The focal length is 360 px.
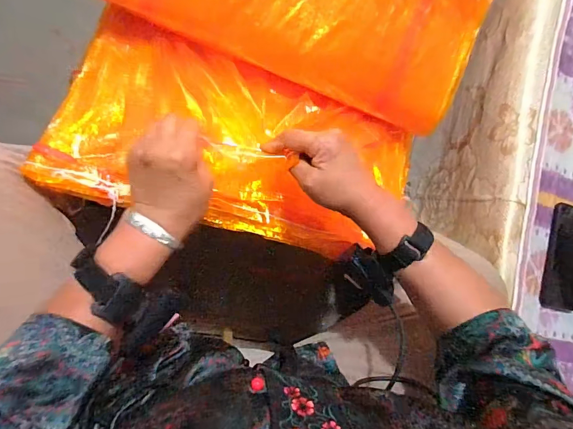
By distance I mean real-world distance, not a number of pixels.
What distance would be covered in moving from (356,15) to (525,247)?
1.372 ft

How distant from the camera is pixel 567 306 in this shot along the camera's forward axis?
0.559 metres

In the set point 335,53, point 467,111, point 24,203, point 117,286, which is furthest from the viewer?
point 467,111

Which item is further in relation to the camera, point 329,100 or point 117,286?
point 329,100

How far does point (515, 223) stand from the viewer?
54.3 centimetres

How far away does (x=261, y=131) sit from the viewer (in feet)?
1.359

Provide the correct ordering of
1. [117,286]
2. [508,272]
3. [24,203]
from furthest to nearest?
[508,272] > [24,203] > [117,286]

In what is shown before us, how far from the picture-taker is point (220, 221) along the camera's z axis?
16.98 inches

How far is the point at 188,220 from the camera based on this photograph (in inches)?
13.01

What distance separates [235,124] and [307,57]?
133 millimetres

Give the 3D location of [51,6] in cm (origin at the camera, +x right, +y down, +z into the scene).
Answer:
(-49.4, -43.8, 76.7)

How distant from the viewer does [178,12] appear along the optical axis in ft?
1.323

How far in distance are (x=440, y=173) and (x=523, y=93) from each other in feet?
0.613

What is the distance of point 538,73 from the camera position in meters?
0.557

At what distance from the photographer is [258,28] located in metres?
0.426

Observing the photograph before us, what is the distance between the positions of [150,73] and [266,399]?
0.376 m

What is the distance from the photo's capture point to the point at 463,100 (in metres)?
0.655

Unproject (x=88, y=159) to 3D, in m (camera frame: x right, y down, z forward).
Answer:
(-0.216, -0.060, 0.396)

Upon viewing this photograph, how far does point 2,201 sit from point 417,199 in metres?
0.666

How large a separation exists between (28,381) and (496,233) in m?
0.596

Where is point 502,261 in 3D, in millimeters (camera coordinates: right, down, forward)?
(332, 73, 543)

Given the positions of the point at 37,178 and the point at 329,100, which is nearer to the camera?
the point at 37,178

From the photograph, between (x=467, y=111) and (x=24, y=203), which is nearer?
(x=24, y=203)
